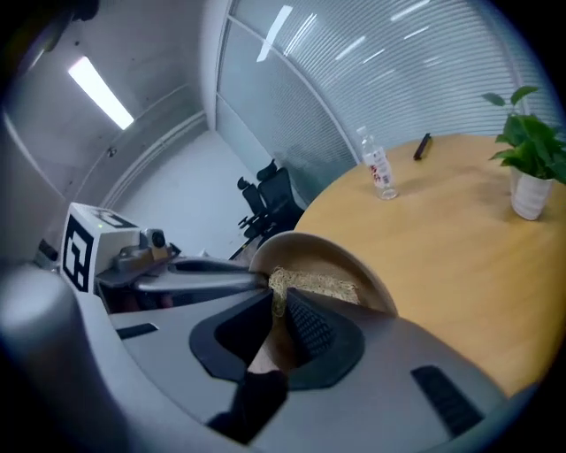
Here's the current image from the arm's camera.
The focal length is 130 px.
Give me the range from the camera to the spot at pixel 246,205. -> About 2.78 m.
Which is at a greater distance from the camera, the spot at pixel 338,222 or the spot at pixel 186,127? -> The spot at pixel 186,127.
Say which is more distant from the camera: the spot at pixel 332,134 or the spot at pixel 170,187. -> The spot at pixel 170,187.
